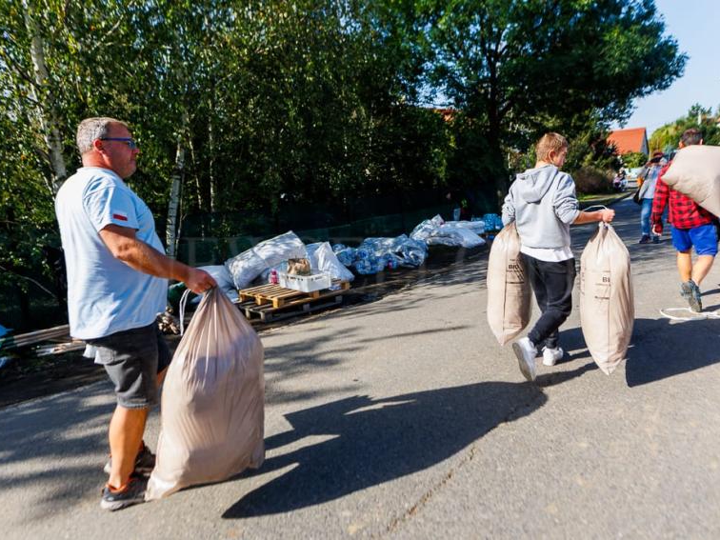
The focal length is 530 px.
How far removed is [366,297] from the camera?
25.9ft

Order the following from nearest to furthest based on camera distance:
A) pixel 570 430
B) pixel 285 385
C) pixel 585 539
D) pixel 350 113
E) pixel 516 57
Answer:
pixel 585 539, pixel 570 430, pixel 285 385, pixel 350 113, pixel 516 57

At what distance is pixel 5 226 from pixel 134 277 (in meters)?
5.22

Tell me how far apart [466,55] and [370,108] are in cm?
388

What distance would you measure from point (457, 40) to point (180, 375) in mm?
15861

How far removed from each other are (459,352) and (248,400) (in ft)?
8.07

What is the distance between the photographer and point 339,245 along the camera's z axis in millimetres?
11583

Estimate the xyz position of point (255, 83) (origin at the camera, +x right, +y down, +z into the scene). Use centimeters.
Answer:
(-162, -291, 821)

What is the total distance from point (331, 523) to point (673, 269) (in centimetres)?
694

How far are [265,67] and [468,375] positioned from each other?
6.47 meters

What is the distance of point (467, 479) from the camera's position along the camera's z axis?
8.48 feet

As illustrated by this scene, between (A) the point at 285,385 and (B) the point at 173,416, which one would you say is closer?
(B) the point at 173,416

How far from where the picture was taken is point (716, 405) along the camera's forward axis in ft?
10.4

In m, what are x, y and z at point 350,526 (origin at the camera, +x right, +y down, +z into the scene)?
(-0.04, 1.12, 2.29)

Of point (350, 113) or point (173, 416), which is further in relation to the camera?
point (350, 113)

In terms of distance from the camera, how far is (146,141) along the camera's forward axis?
22.2 feet

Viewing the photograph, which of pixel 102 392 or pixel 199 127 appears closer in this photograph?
pixel 102 392

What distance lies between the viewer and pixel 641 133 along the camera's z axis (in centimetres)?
7489

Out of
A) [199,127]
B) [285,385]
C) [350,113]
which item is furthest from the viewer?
[350,113]

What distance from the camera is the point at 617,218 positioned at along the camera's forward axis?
54.4 ft

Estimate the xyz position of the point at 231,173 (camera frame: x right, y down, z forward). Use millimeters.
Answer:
(-2166, -1627, 8919)

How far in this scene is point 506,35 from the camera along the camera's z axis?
15914mm

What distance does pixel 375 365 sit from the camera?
4417mm
